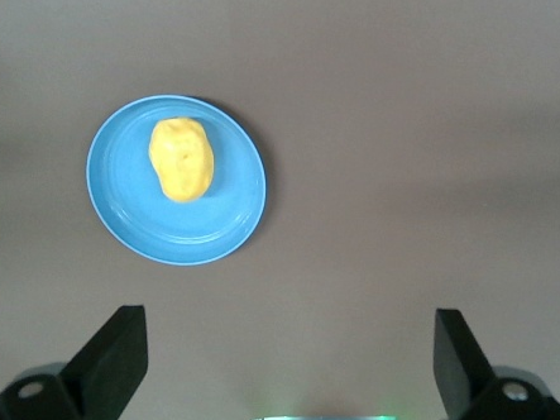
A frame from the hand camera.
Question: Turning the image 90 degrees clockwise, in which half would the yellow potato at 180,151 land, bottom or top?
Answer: top

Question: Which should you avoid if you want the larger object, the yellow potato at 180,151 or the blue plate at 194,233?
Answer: the yellow potato

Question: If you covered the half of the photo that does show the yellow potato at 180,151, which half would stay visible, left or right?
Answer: right

